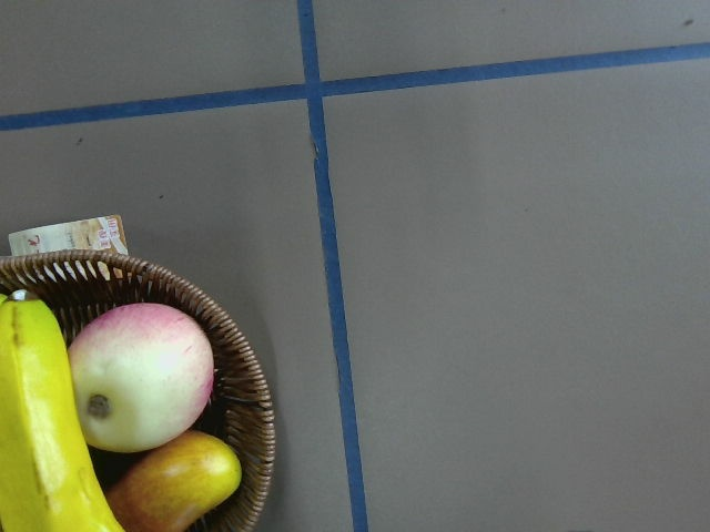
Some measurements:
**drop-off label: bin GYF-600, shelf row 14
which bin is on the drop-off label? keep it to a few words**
bin GYF-600

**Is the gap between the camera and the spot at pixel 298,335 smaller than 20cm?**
No

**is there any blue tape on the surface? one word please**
yes

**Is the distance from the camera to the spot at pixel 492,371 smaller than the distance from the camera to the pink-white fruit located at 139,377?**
No

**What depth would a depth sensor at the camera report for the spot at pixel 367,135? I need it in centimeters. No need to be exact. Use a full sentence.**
The distance between the camera and the spot at pixel 367,135 comes out to 35cm.

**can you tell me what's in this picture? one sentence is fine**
a brown woven basket holding a banana and other fruit sits at the lower left of a grey surface marked with blue lines, with a small printed card or packet partly under it.

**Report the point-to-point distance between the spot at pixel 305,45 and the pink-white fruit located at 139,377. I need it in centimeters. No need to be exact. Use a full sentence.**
Between the spot at pixel 305,45 and the pink-white fruit located at 139,377, the distance is 23cm.

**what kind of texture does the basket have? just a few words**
woven, wicker-like

